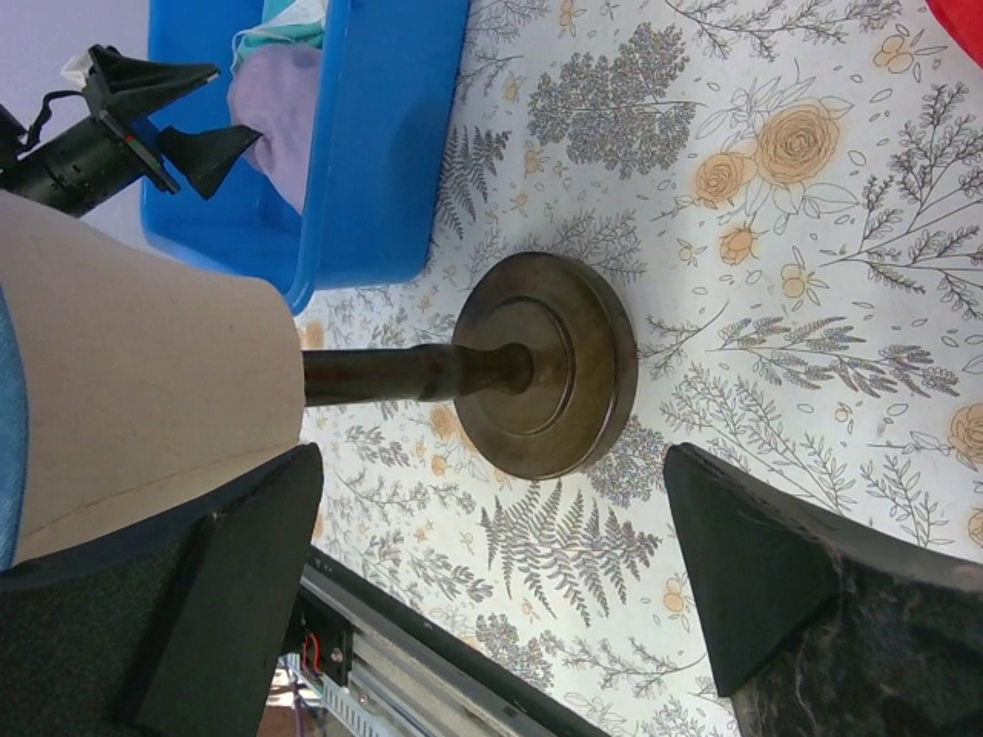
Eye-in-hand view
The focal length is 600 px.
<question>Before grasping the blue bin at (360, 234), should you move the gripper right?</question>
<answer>no</answer>
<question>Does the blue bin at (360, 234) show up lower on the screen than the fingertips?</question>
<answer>No.</answer>
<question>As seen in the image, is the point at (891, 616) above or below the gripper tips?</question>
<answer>The point at (891, 616) appears below the gripper tips in the image.</answer>
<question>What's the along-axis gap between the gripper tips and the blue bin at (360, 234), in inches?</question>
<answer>Close to 10.8 inches.</answer>
